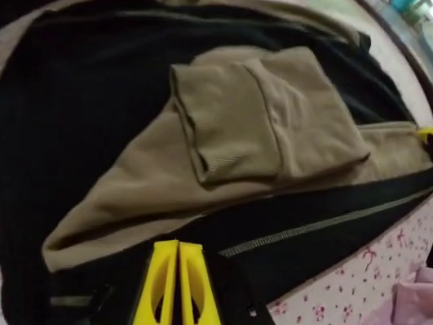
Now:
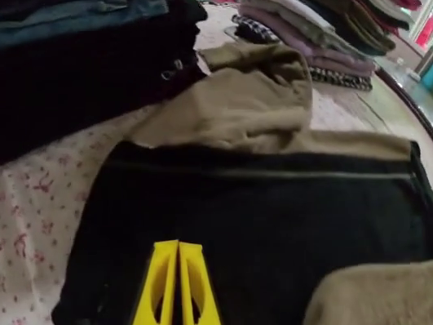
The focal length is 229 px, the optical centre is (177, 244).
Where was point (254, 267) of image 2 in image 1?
[151, 74]
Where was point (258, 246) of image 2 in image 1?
[157, 60]
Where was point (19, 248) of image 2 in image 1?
out of view
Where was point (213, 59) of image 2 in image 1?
out of view
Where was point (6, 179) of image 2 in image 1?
out of view
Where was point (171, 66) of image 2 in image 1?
out of view
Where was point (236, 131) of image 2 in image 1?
out of view
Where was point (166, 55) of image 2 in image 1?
out of view
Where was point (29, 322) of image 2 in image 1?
out of view
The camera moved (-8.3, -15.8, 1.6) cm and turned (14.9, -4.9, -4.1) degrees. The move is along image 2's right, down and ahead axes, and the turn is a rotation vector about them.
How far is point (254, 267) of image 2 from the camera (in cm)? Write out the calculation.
Same point in image 1: (151, 74)
Lens distortion: too large to triangulate
Depth ≈ 24.8 cm
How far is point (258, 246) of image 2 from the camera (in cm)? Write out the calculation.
Same point in image 1: (157, 60)
Lens distortion: too large to triangulate
Depth ≈ 25.7 cm
